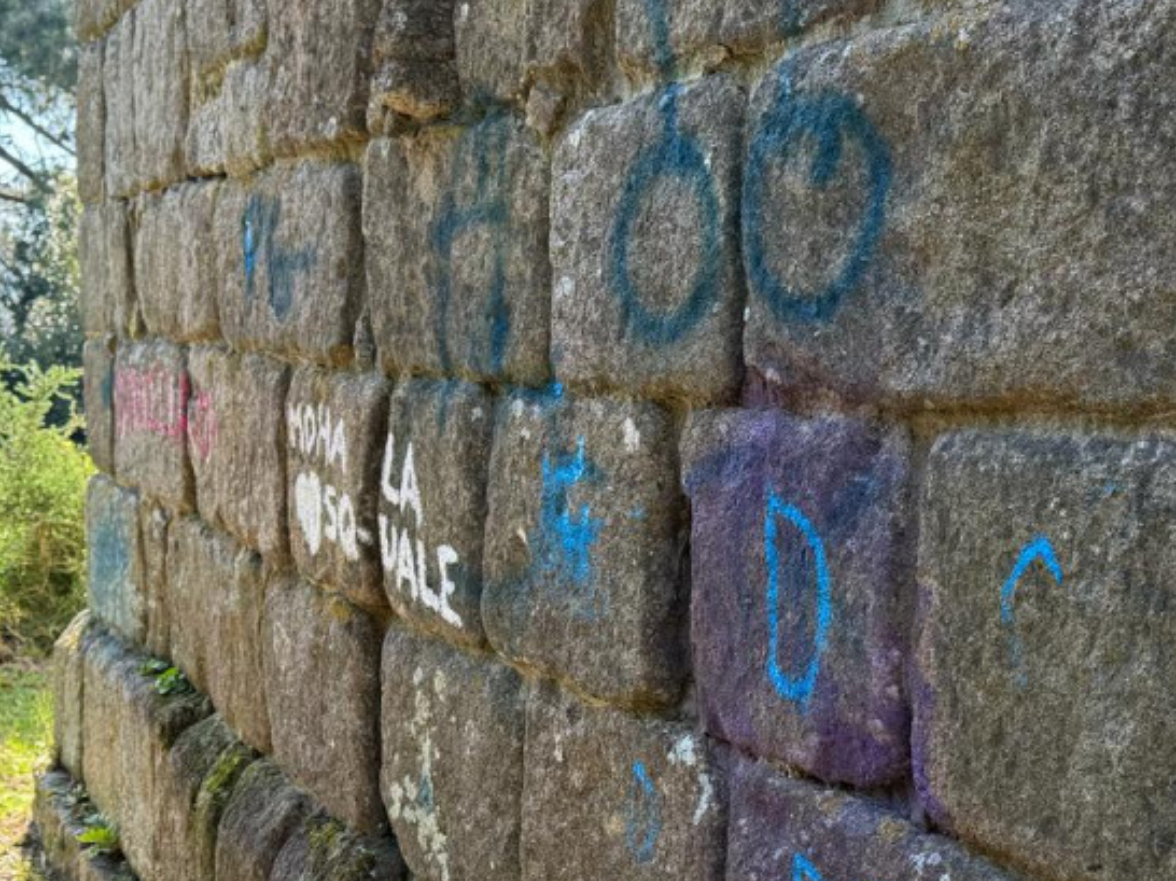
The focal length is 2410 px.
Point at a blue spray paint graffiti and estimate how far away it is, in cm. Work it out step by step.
Location: (778, 617)
Edge pixels: (785, 502), (800, 703)
Size in the image = sqrt((800 - 785)^2 + (703 - 502)^2) = 202 px
Real size: about 19.3 cm
Distance from the camera = focal length * real size / size in the image = 2410 * 19.3 / 202 = 230.3 cm
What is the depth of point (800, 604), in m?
2.305
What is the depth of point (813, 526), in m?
2.272
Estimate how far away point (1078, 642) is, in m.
1.921
